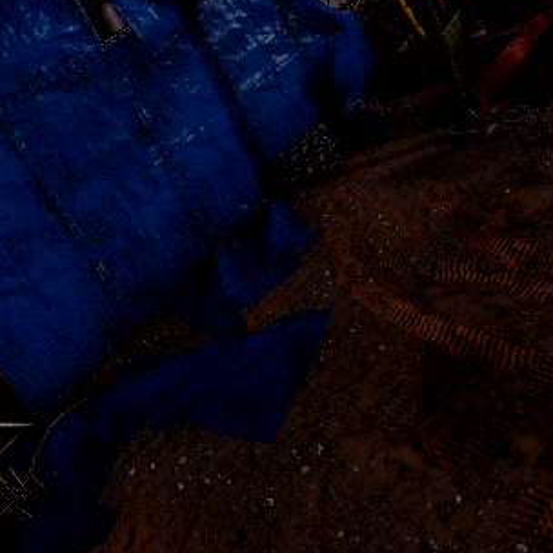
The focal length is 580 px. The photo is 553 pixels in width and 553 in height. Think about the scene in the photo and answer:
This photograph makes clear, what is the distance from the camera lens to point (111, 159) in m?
17.3

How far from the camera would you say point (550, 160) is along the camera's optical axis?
16.6 metres

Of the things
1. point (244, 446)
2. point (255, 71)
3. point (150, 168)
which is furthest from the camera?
point (255, 71)

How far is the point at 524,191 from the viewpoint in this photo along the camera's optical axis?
16.0m

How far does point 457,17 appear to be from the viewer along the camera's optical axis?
25.8 meters

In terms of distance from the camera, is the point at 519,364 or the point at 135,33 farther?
the point at 135,33

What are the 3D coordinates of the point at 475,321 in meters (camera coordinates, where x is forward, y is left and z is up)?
(13.26, -4.04, -0.79)

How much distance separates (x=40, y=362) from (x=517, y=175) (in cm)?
1424

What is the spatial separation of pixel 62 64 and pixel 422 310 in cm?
1185

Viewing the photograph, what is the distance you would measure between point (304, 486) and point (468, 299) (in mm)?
5475

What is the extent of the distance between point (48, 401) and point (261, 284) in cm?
702

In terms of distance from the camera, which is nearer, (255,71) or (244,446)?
(244,446)

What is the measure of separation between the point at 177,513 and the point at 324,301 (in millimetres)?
6252

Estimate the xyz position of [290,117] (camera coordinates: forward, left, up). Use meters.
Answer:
(22.47, -0.49, 6.31)

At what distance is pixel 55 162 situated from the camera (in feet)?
52.5

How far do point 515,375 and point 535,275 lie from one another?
2743 millimetres

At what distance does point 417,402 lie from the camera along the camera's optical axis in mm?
12117

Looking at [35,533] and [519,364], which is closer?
[519,364]

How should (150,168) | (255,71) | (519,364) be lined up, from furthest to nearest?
(255,71), (150,168), (519,364)

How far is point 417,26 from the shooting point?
994 inches

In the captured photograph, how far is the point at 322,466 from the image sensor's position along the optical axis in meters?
11.7

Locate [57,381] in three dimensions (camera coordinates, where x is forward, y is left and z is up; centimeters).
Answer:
(1695, 645, -299)

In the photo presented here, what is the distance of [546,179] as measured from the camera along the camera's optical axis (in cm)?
1599
